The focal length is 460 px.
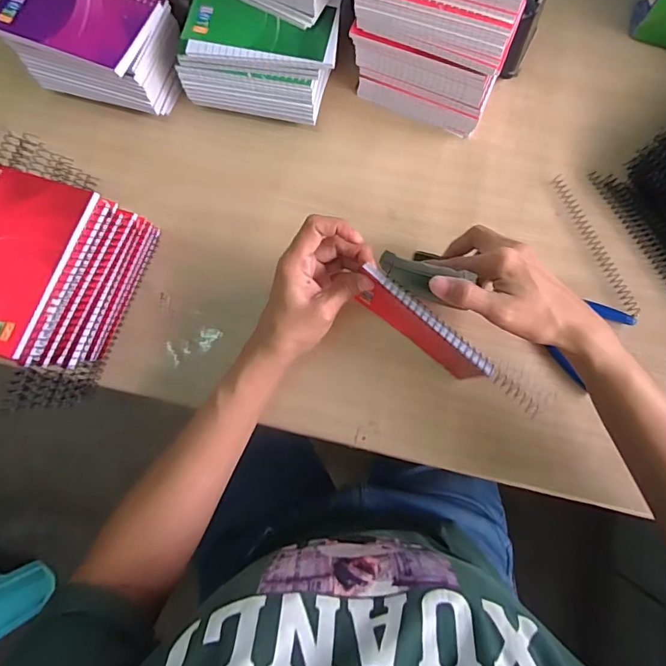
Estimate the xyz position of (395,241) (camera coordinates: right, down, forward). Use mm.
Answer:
(66, -97, 463)

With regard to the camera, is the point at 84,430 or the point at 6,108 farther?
the point at 84,430

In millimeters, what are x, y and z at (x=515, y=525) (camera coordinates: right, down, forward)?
(538, 541, 1404)

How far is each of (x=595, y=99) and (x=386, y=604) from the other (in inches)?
20.16

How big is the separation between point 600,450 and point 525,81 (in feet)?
1.267

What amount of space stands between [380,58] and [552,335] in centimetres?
30.2

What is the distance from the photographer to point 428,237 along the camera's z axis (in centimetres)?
45.6

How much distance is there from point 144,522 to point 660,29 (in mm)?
694

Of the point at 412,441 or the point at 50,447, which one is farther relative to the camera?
the point at 50,447

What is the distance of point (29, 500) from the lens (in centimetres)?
144.8

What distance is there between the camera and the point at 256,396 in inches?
15.60

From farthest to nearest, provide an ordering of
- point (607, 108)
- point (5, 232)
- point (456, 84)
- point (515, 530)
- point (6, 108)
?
point (515, 530), point (6, 108), point (607, 108), point (456, 84), point (5, 232)

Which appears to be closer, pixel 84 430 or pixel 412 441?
pixel 412 441

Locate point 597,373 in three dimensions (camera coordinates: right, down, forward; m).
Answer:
(0.193, 0.027, 0.327)

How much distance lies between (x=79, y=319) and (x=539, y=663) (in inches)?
15.03

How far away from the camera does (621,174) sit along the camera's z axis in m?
0.434

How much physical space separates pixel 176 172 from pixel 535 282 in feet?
1.206

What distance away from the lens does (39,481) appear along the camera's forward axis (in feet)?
4.761

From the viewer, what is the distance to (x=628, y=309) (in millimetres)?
423

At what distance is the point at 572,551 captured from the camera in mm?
1271

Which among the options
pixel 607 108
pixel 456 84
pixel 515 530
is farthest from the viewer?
pixel 515 530

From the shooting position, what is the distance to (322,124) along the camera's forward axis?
18.39 inches

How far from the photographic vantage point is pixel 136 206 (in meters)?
0.465
